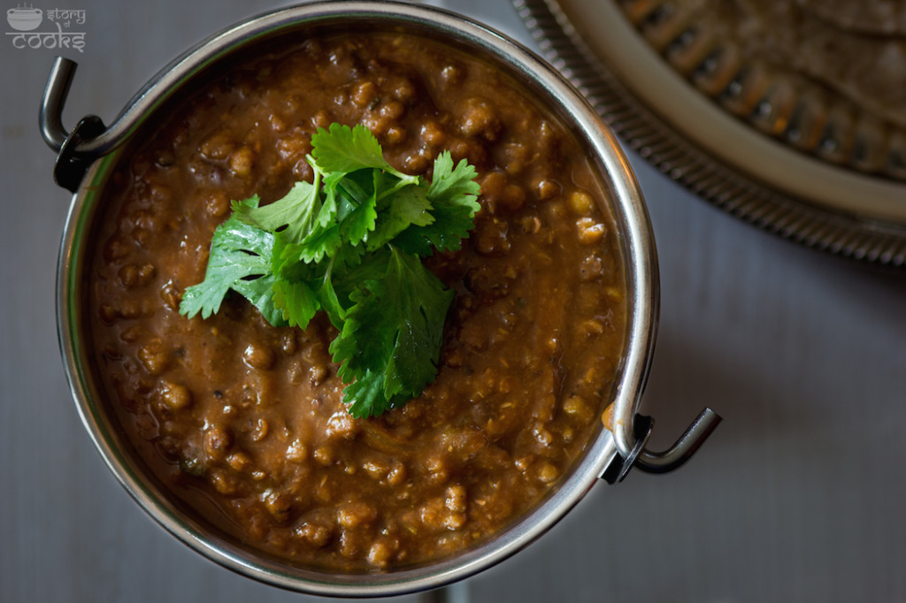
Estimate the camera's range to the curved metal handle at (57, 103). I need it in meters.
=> 0.267 m
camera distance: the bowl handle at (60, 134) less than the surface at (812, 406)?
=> Yes
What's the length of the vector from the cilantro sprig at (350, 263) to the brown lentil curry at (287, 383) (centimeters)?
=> 3.2 cm
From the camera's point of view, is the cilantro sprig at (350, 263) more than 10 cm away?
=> Yes
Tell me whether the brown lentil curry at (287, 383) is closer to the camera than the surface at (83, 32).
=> Yes
